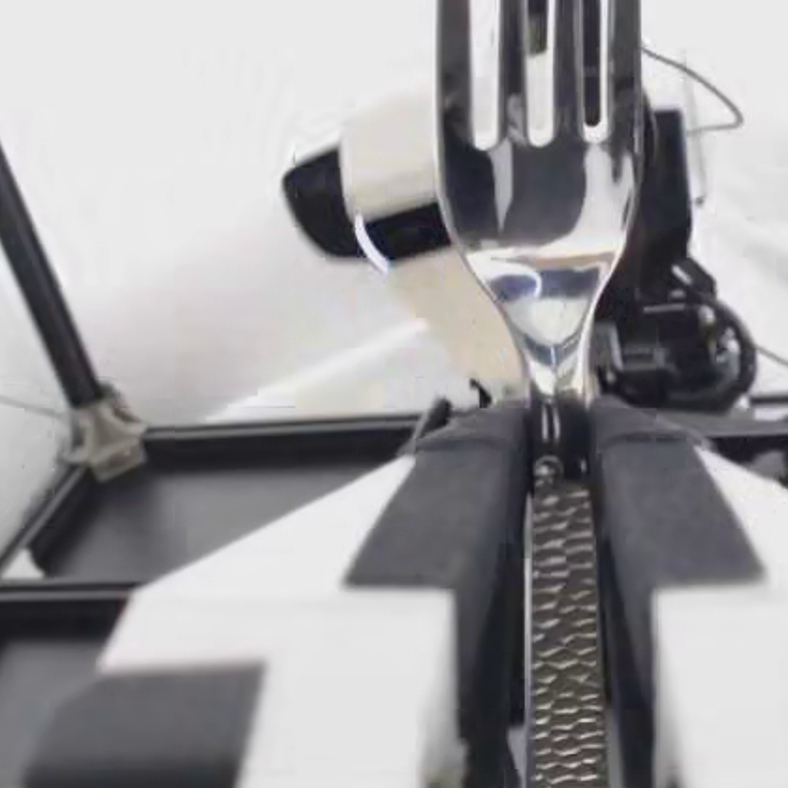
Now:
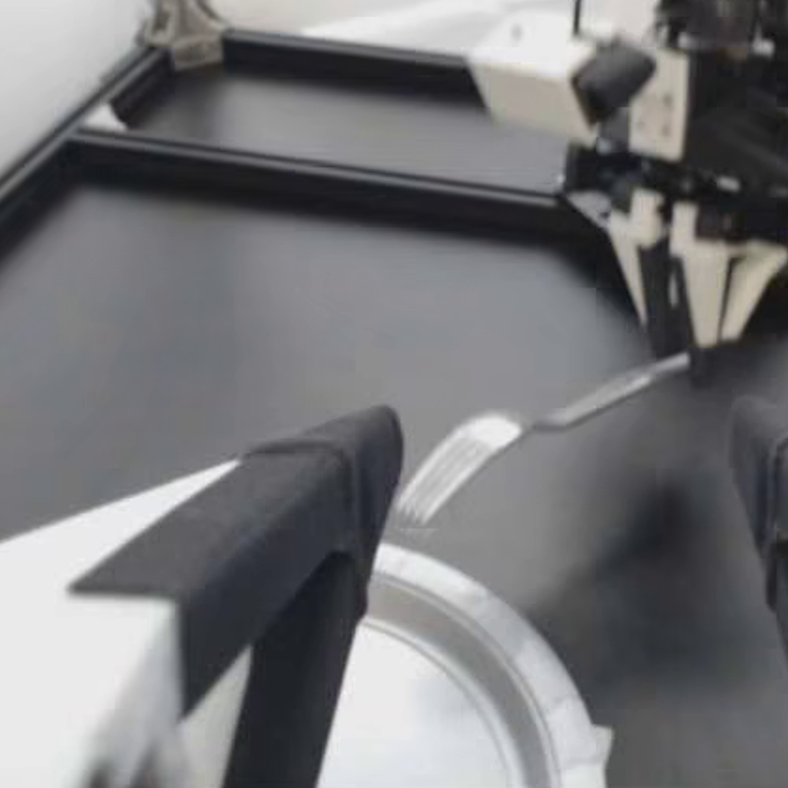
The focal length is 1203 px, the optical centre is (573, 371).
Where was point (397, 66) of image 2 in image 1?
[314, 441]
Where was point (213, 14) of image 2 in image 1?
[130, 417]
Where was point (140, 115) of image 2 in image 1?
[63, 549]
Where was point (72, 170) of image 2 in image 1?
out of view
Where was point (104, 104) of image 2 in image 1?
[22, 549]
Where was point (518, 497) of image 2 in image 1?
out of view
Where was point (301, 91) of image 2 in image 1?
[222, 487]
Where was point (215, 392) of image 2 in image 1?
out of view
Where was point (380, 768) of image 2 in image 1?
out of view
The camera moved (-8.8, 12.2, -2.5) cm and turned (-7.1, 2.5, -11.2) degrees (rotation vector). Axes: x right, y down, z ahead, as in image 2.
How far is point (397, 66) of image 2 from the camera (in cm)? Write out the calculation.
In image 1: (314, 441)
Lens distortion: small
With the camera's turn undone = (314, 441) rotated by (7.1, -2.5, 11.2) degrees = (264, 235)
Disparity in y = 235 - 66 = 169 px
Pixels from centre = 235 - 371 = -136 px
Depth = (focal length * move down - pixels from centre * move ahead) / disparity = (1203 * 12.2 - (-136) * (-2.5)) / 169 = (14676.6 - 340) / 169 = 14336.6 / 169 = 84.8 cm
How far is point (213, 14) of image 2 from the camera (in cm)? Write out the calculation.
In image 1: (130, 417)
Lens distortion: small
With the camera's turn undone = (130, 417) rotated by (7.1, -2.5, 11.2) degrees = (80, 174)
Disparity in y = 174 - 14 = 160 px
Pixels from centre = 174 - 371 = -197 px
Depth = (focal length * move down - pixels from centre * move ahead) / disparity = (1203 * 12.2 - (-197) * (-2.5)) / 160 = (14676.6 - 492.5) / 160 = 14184.1 / 160 = 88.7 cm
